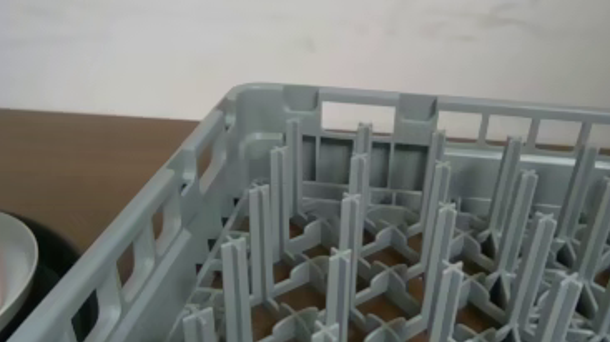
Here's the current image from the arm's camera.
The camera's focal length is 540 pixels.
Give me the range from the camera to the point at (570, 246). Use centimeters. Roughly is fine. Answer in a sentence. The point at (570, 246) has a depth from the camera of 40 cm.
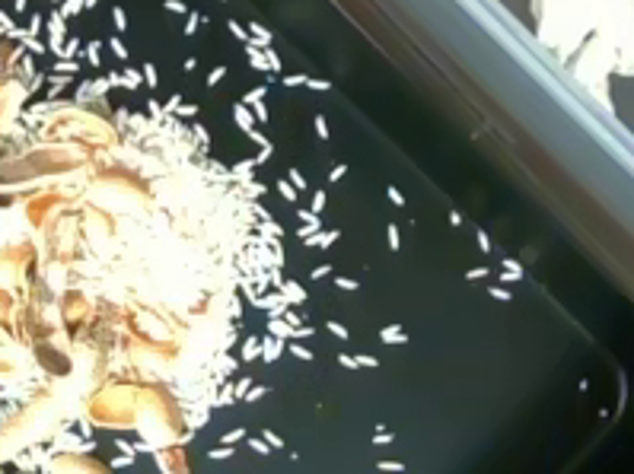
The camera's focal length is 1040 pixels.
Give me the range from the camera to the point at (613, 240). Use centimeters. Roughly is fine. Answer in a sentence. The point at (613, 240) has a depth from the camera of 30 cm.
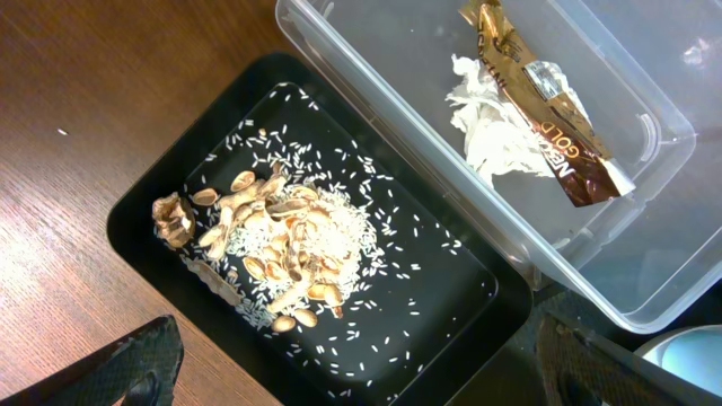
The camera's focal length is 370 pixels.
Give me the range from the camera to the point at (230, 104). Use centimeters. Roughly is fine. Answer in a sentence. The point at (230, 104) has a depth from the camera of 27 cm.
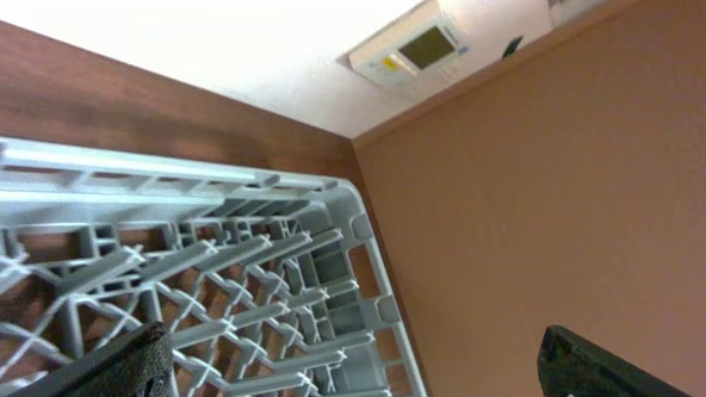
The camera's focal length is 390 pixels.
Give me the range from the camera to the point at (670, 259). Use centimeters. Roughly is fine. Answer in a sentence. The point at (670, 259) has a depth from the camera of 49 cm.
